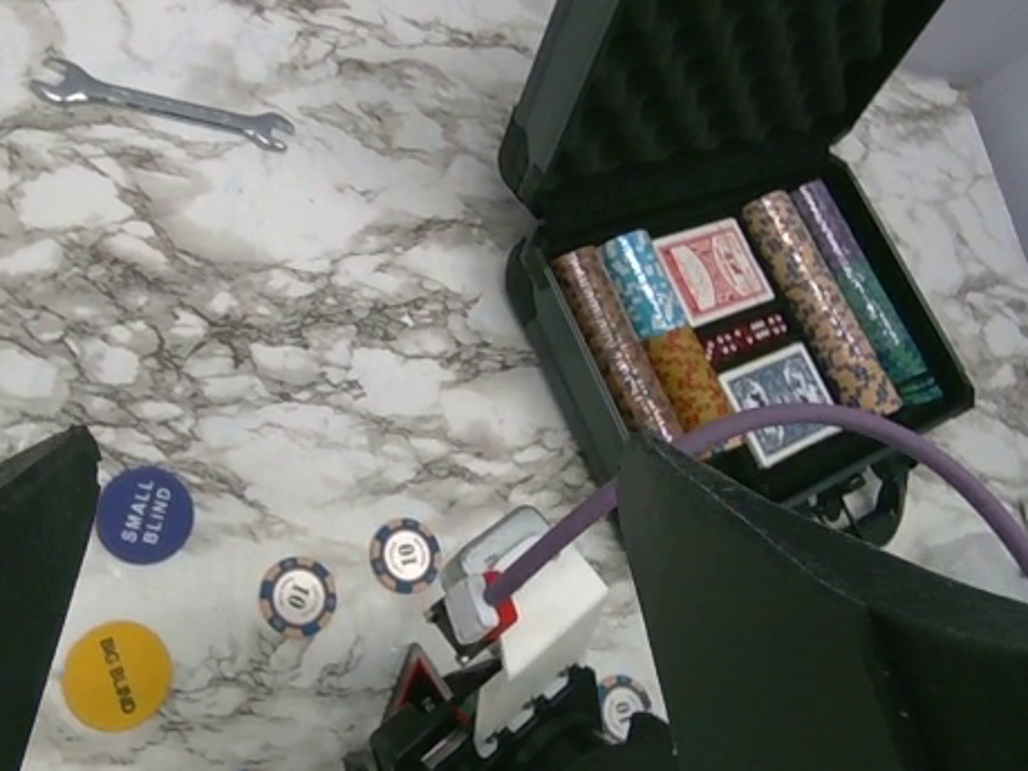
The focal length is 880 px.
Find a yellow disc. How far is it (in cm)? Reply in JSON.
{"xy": [122, 666], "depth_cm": 40.3}
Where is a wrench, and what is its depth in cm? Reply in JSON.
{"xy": [77, 88], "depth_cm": 50.2}
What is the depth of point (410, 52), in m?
0.610
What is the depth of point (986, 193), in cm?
82.8
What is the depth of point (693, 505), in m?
0.115
